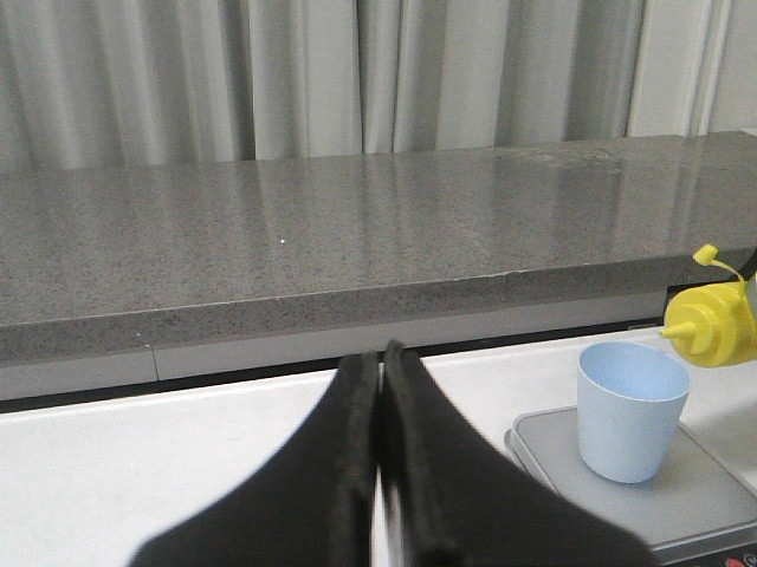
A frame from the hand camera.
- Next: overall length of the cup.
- 100 millimeters
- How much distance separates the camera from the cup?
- 447 millimeters
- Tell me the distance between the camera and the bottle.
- 420 millimeters
